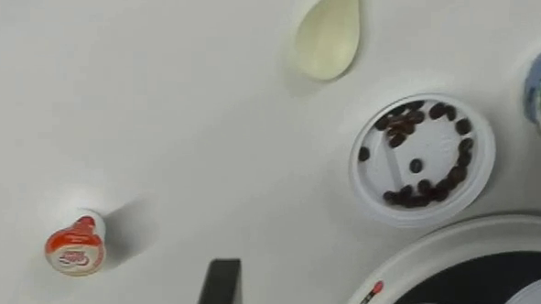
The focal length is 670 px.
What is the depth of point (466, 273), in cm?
45.0
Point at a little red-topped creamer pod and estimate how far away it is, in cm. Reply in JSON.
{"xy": [74, 252], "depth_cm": 39.2}
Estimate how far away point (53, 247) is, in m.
0.388
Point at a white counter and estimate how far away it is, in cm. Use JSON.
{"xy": [147, 90], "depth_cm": 38.0}
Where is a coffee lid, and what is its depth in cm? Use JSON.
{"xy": [434, 151], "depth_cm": 42.3}
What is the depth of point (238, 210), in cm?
42.8
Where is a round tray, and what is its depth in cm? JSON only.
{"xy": [513, 234], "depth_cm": 43.6}
